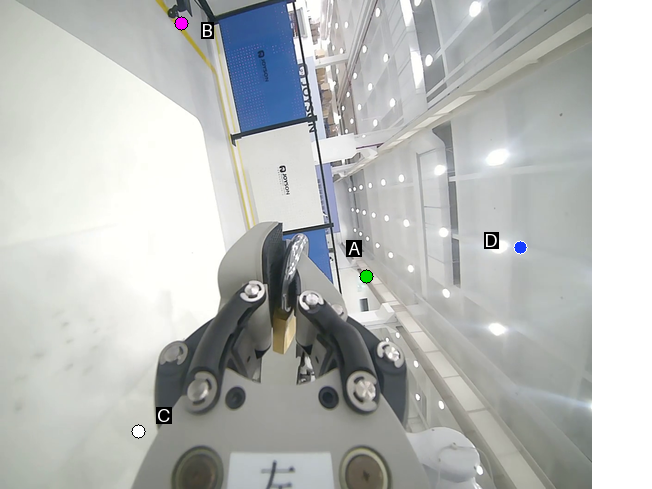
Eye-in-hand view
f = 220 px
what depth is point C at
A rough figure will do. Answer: 0.3 m
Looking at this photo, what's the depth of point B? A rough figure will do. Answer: 1.8 m
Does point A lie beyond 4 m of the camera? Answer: yes
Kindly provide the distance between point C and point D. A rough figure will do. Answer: 4.7 m
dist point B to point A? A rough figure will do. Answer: 7.4 m
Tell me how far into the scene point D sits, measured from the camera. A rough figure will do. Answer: 3.1 m
